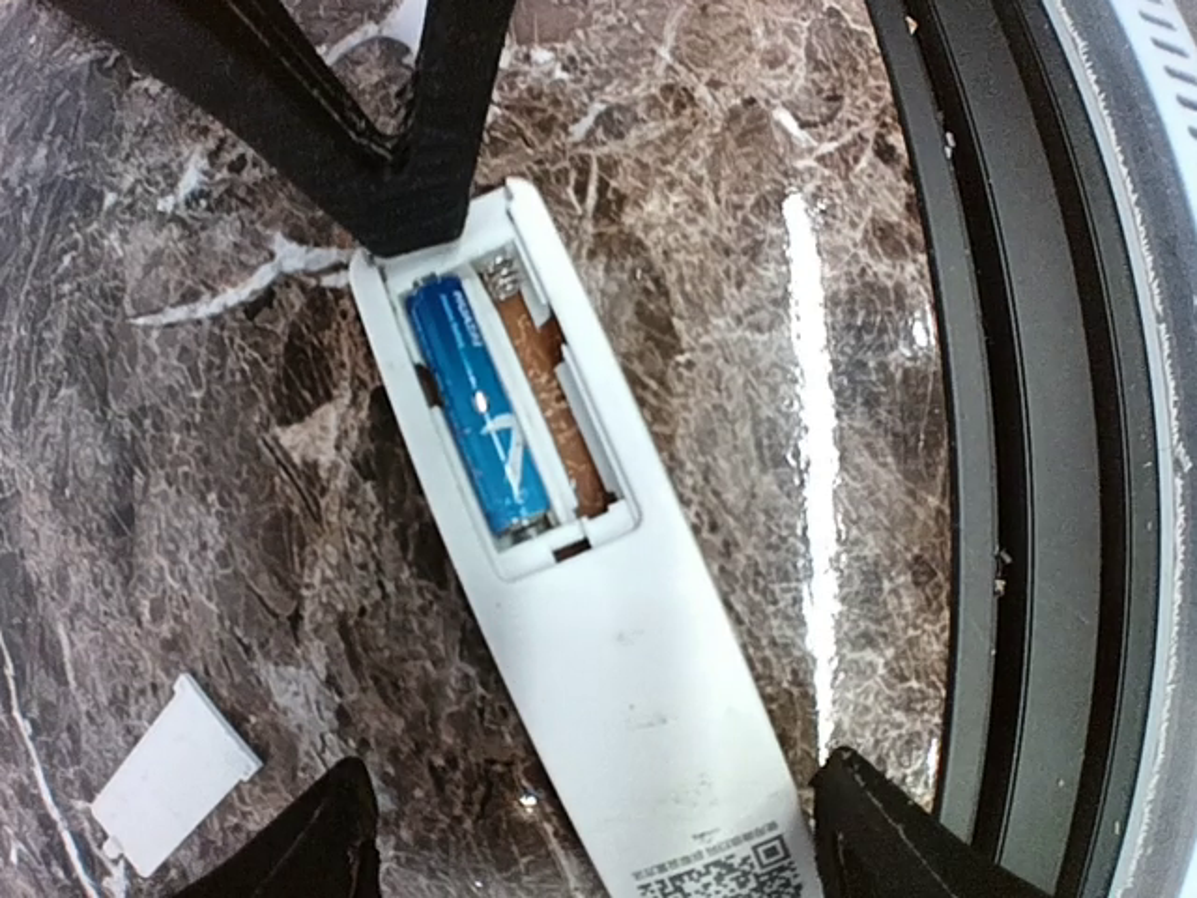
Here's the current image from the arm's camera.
### Estimate the physical length of the blue battery from the picture. Reply in plain English.
At its longest, the blue battery measures roughly 42 millimeters.

